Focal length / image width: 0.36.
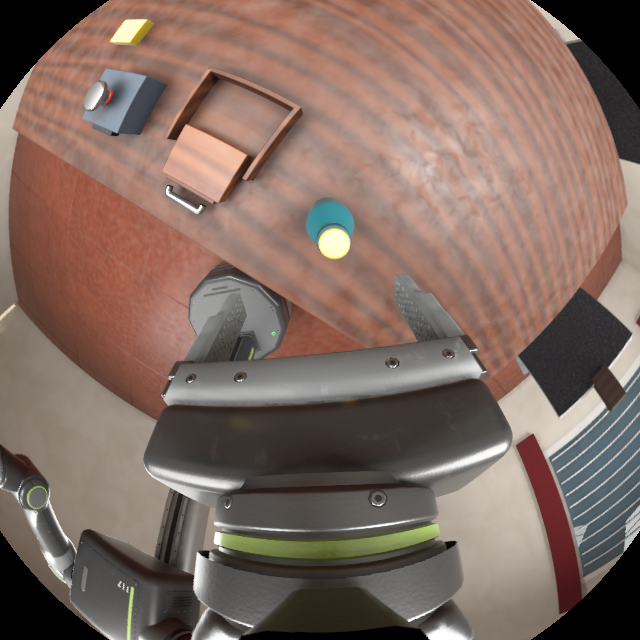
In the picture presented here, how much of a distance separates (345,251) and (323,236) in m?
0.022

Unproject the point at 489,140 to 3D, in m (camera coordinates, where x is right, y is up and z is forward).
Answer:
(0.281, 0.298, 0.225)

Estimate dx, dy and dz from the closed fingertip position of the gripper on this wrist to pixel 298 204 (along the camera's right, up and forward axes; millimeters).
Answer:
(-30, 153, 148)

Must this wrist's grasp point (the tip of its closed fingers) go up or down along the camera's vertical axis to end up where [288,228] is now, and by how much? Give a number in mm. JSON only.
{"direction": "up", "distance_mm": 122}

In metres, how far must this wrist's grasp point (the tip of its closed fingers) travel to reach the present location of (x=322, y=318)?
0.263

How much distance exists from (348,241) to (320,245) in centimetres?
2.3

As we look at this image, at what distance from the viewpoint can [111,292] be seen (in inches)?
48.01

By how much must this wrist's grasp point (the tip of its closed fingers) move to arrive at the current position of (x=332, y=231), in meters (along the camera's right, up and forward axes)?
(0.011, 0.053, 0.012)

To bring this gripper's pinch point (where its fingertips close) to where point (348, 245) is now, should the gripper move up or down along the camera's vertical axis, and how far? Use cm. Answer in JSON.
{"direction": "up", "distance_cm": 4.3}

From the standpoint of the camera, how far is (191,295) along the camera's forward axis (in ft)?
3.189

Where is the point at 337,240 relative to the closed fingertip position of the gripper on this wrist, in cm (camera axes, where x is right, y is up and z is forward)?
(1.6, 4.6, 1.6)

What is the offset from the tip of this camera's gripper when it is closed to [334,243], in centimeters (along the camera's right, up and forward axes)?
(1.3, 4.4, 1.7)

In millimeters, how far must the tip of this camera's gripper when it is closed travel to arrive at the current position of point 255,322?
939

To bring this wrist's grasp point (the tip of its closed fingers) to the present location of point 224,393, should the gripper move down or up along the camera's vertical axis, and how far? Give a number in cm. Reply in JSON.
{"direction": "down", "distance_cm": 4.1}

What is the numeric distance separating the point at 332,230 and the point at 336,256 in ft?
0.073

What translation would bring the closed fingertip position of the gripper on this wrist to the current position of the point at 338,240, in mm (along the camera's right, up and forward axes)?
(16, 46, 16)

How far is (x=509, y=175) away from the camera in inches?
9.95

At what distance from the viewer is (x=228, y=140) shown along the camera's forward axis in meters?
0.247

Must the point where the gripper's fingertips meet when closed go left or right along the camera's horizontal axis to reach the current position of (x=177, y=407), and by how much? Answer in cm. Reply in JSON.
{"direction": "left", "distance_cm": 4.6}

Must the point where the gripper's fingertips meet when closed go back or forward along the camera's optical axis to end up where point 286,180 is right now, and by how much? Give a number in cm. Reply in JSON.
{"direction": "forward", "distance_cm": 12.7}
